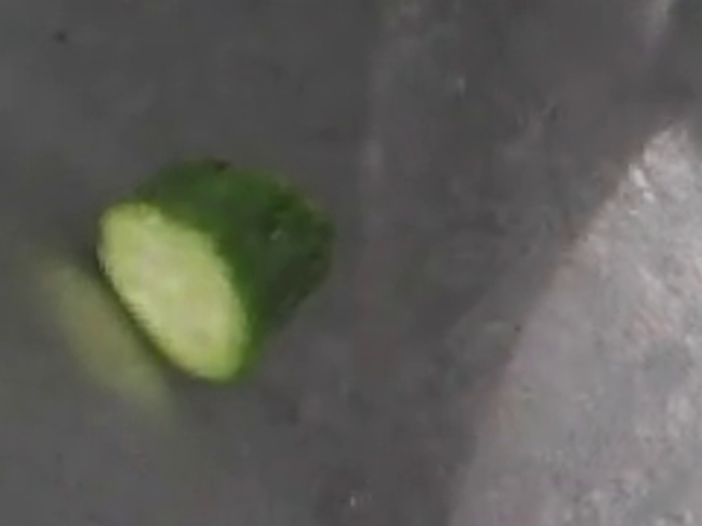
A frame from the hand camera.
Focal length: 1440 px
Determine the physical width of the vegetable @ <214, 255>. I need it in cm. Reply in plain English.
Probably around 2.4cm.
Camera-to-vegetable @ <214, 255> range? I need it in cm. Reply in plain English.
16.1cm, roughly.
